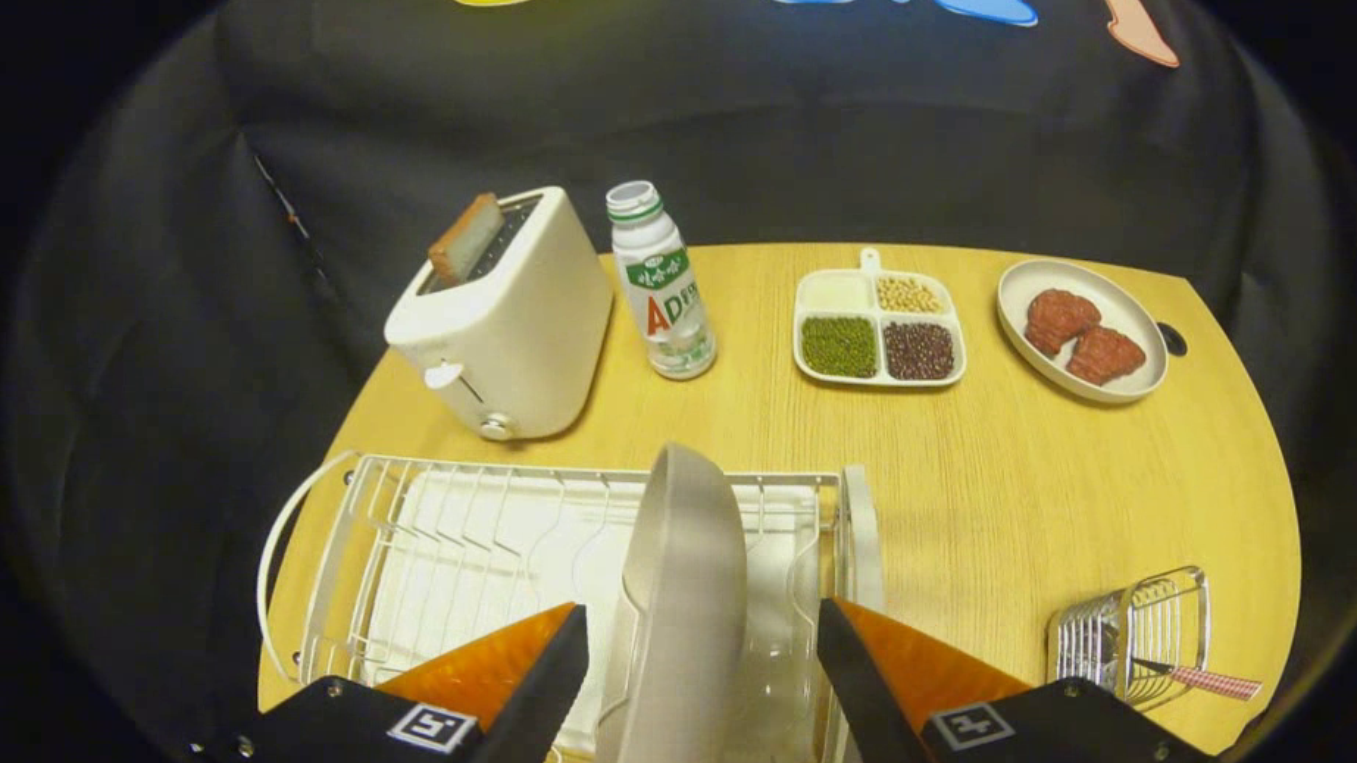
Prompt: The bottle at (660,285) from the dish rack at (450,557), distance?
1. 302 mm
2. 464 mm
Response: 1

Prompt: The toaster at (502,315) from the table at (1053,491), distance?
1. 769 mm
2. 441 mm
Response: 2

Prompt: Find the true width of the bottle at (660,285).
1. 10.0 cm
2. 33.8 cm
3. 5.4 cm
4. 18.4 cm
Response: 3

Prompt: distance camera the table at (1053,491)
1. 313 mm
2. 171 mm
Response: 1

